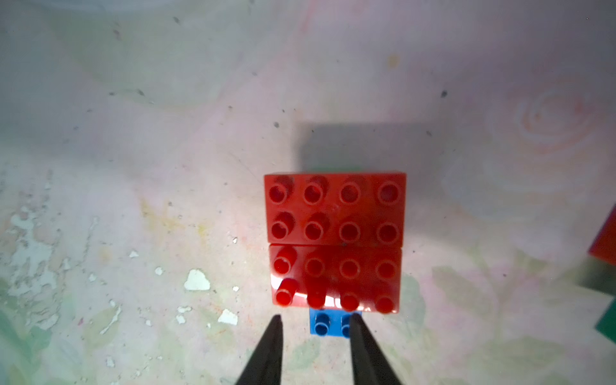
What distance is the point at <488, 360> from the camera at in centimeters?
14.4

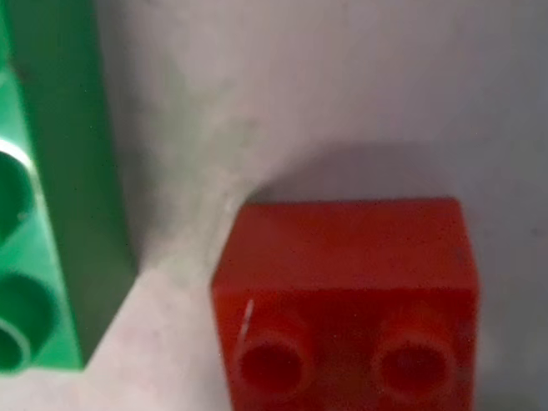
What distance is the point at <535, 388> from the camera at in centimeters?
9.4

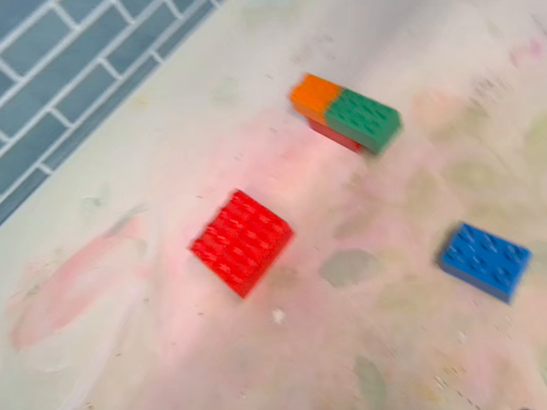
What distance is the point at <224, 226> from the camera at in centimeters?
34.9

